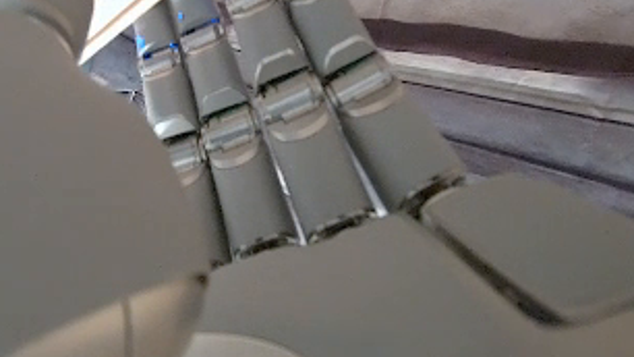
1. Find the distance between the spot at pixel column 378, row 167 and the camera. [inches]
4.1 in
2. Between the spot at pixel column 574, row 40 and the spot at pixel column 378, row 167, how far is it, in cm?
49.7 cm
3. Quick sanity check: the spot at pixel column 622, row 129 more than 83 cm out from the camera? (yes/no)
no
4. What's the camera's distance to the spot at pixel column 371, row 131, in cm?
10.7 cm
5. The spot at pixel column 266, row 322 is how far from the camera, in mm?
63 mm
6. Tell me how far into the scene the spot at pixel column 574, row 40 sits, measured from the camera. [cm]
52.9 cm
